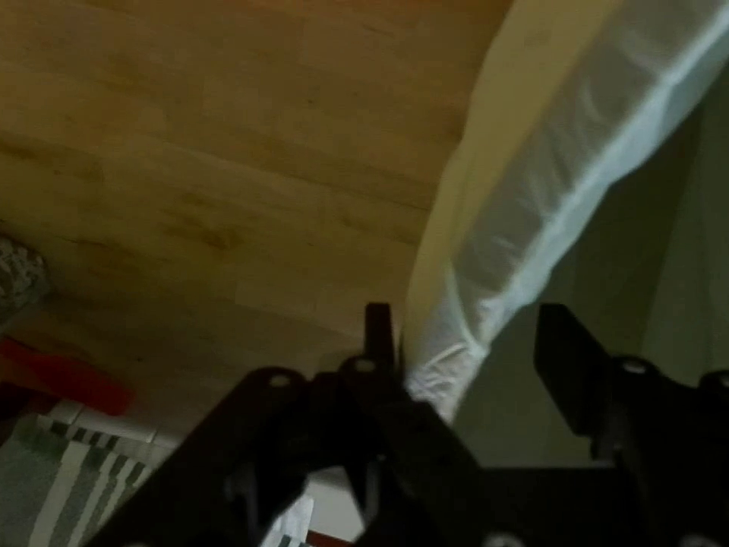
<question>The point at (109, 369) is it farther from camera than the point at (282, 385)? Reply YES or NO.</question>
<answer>YES</answer>
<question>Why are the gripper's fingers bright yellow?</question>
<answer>They aren't yellow; the gripper's fingers are black.</answer>
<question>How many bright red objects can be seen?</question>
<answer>There is one bright red object.</answer>
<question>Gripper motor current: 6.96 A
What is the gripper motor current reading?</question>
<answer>6.96 A</answer>
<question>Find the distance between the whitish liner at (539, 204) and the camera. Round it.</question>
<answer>about 10 cm</answer>
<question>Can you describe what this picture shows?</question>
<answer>A black gripper is close to a pale, shiny, wrinkled edge beside a wooden surface, with a red object and striped fabric off to one side.</answer>
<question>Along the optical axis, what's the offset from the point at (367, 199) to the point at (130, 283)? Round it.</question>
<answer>about 8 cm</answer>
